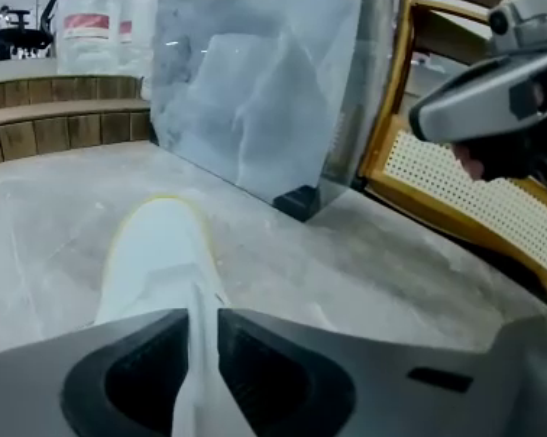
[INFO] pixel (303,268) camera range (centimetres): 26.8
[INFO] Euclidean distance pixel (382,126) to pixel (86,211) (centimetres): 60.0
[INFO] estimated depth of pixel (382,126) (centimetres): 47.8
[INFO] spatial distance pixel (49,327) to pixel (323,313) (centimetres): 24.6
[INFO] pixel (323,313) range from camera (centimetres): 21.9
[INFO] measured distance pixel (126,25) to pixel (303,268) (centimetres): 114.1
